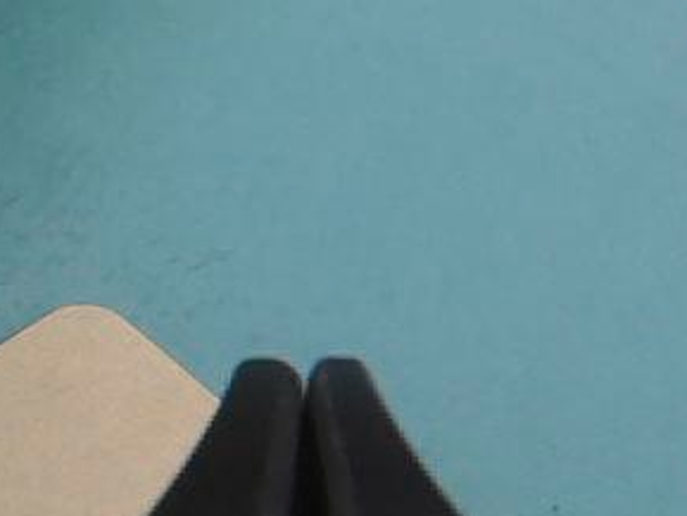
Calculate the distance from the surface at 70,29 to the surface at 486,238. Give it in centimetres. About 16.6 cm
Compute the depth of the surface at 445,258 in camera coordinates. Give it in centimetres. About 42.5 cm
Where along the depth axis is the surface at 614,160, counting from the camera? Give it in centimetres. About 46.0 cm
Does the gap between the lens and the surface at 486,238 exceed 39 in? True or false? False
